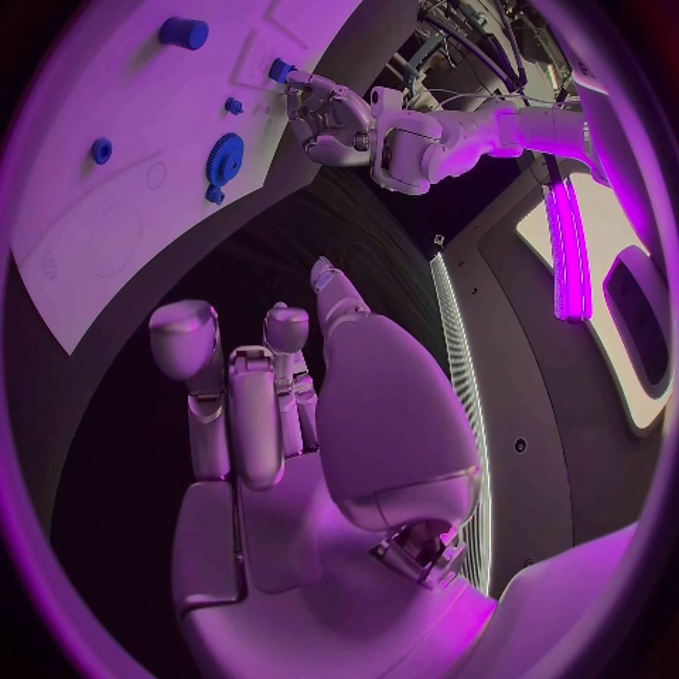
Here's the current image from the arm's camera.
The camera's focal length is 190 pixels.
In this image, the depth of the point at (232,154) is roughly 0.17 metres.
Taking depth into account, the point at (296,152) and the point at (204,217) are 0.28 metres apart.
Looking through the camera, the point at (204,217) is about 0.23 metres away.
The point at (385,238) sits 2.04 metres from the camera.
